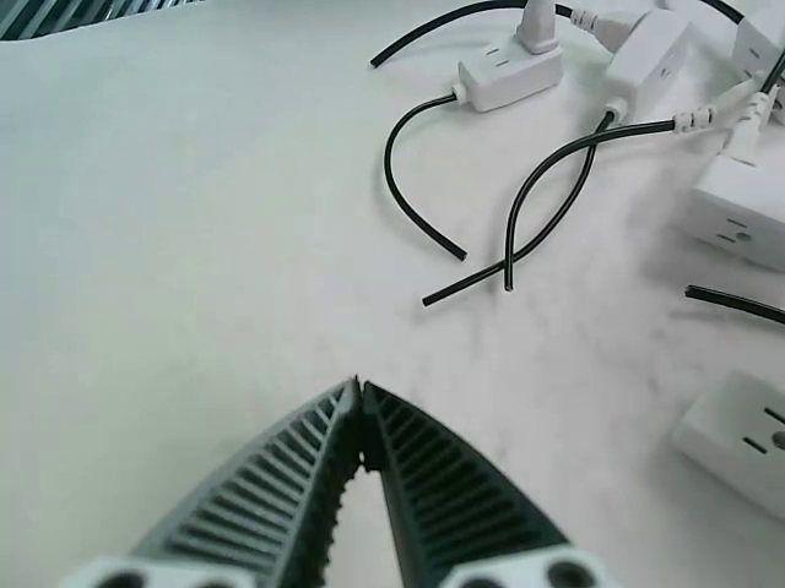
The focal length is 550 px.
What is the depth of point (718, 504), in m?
0.18
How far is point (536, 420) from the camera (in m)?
0.20
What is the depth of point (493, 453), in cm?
20.1
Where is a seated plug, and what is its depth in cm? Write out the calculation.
Pixel: (537, 26)
Endpoints: (516, 28), (554, 26)
Apparent span = √((554 - 516)² + (28 - 26)²) = 38 px
Physical span ≈ 1.9 cm
Depth = focal length · physical span / apparent span = 550 · 1.9 / 38 = 27.5 cm
